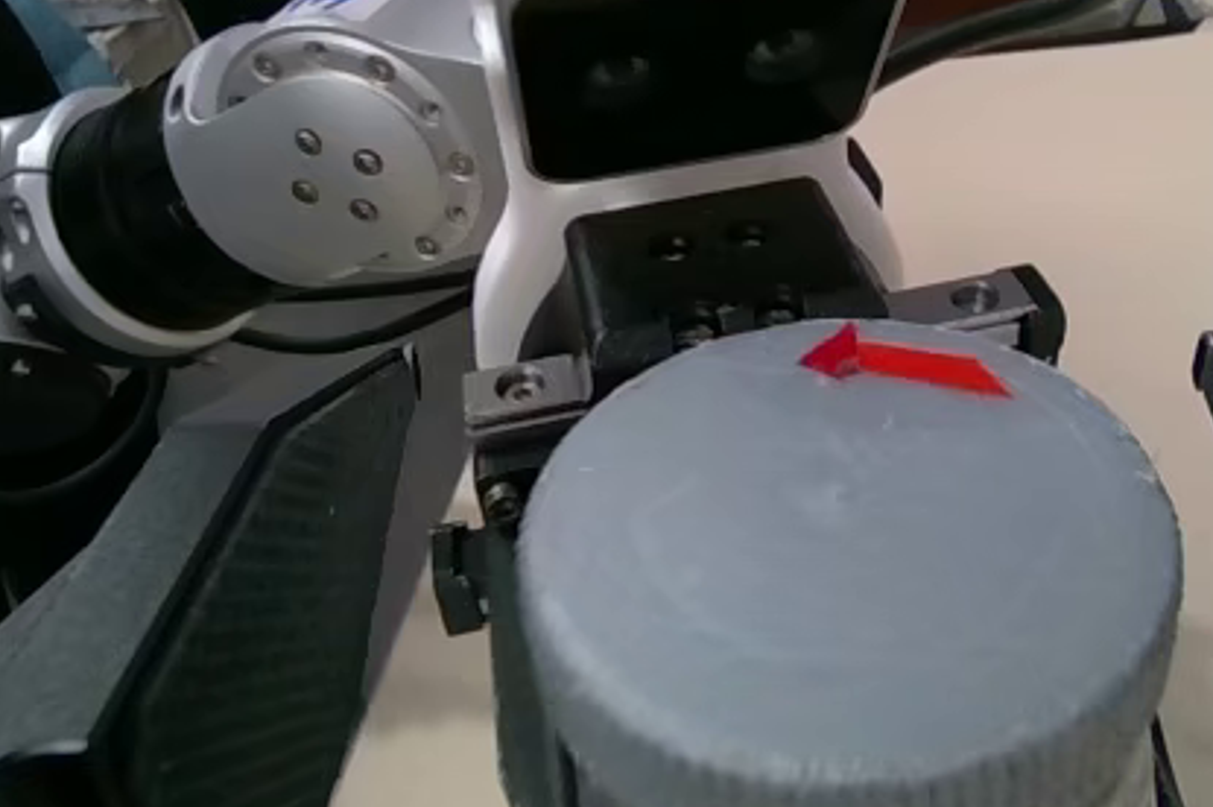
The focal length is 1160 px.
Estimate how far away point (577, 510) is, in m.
0.082
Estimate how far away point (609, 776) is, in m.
0.071
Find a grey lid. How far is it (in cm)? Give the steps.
Location: (854, 621)
Edges: (525, 608), (1180, 585)
Apparent size = √((1180 − 525)² + (608 − 585)²) = 655 px
Real size ≈ 4.3 cm
Distance = focal length × real size / apparent size = 1160 × 4.3 / 655 = 7.6 cm
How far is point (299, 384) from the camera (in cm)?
8.3
